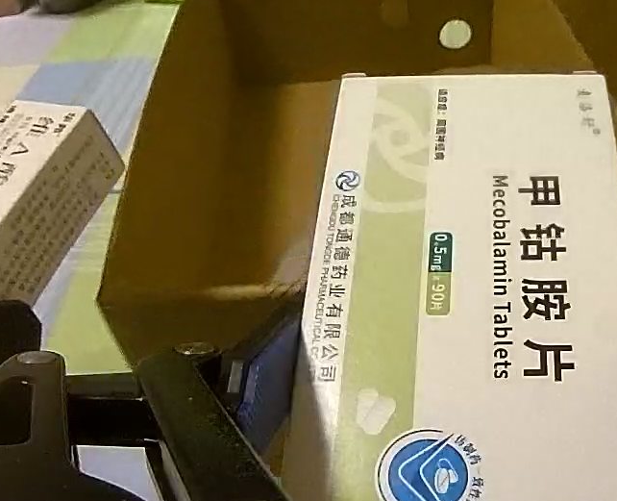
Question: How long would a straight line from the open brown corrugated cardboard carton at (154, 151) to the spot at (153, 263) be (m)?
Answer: 0.058 m.

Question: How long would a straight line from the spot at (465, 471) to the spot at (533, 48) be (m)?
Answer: 0.356 m.

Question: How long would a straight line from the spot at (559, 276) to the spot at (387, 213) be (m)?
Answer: 0.038 m.

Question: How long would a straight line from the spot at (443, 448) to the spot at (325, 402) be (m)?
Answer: 0.023 m.

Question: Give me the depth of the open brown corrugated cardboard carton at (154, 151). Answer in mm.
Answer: 336 mm.

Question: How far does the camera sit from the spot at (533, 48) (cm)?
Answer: 41.5 cm.

